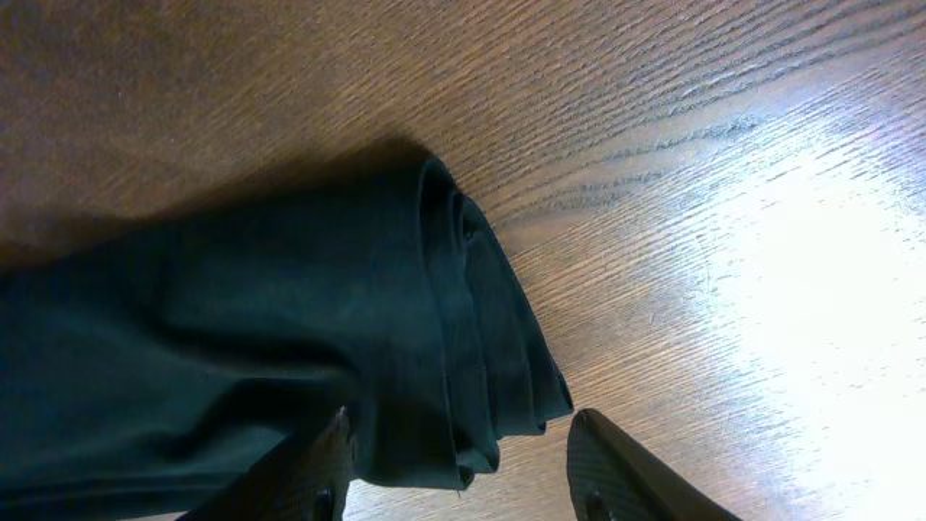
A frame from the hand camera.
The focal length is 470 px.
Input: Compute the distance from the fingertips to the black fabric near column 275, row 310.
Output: 11.2 centimeters away.
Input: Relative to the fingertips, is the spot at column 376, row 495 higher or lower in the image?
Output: In the image, the spot at column 376, row 495 appears lower than the fingertips.
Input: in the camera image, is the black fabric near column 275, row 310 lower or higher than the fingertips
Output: The black fabric near column 275, row 310 is higher in the camera image.
